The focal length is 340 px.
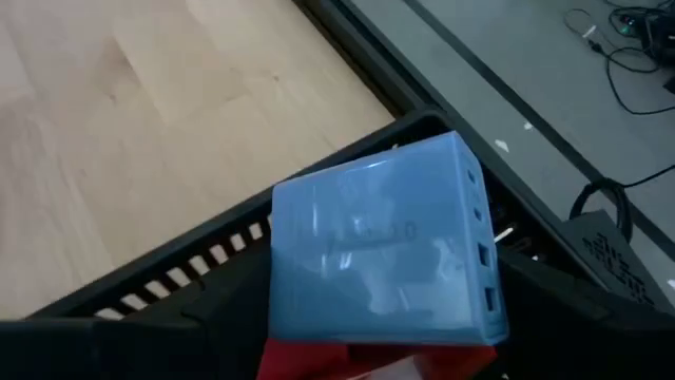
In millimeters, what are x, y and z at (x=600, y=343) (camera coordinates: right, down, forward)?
(44, 25, 56)

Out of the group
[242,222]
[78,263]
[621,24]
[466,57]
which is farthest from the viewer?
[621,24]

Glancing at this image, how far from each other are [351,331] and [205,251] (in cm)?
5.4

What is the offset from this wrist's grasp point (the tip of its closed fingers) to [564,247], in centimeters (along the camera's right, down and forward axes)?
(6.6, 0.0, 0.5)

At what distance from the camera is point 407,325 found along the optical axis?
2.85 inches

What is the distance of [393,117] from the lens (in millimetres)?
196

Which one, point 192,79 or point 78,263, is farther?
point 192,79

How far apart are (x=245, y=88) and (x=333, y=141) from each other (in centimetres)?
6.0

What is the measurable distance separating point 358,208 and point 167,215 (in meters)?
0.109

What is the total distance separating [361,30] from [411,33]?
1.497 m

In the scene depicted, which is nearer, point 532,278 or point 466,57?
point 532,278

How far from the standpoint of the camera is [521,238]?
0.123 m

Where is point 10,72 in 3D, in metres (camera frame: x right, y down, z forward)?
(-0.171, -0.062, 0.175)

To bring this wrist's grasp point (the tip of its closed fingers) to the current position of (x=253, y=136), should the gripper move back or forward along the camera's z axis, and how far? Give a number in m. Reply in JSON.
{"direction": "forward", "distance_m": 0.070}

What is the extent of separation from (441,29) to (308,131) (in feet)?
5.392

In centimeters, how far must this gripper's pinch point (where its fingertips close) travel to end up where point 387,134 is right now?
4.5

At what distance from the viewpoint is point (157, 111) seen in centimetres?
17.8

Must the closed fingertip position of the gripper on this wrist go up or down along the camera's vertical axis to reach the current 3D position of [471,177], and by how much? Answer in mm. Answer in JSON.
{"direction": "up", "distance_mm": 22}

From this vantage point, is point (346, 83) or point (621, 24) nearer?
point (346, 83)

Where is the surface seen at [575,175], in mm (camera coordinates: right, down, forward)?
(896, -63, 1283)

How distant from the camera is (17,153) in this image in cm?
15.7

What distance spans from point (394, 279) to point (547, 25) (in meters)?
2.082

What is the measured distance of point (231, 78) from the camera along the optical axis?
194 mm

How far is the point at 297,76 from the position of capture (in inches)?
7.91

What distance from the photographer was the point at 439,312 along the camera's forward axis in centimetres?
7.0

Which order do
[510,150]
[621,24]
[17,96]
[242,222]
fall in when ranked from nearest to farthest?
[242,222] < [17,96] < [510,150] < [621,24]

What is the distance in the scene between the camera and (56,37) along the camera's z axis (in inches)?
7.45
